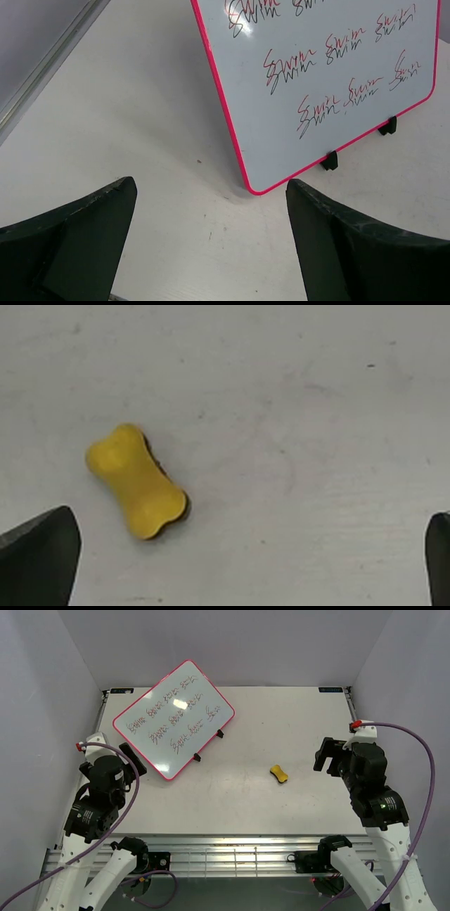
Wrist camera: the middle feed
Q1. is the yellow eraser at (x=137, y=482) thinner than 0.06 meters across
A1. Yes.

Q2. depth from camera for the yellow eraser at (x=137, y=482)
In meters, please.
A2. 0.401 meters.

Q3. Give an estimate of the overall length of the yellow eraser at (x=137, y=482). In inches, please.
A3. 2.7 inches.

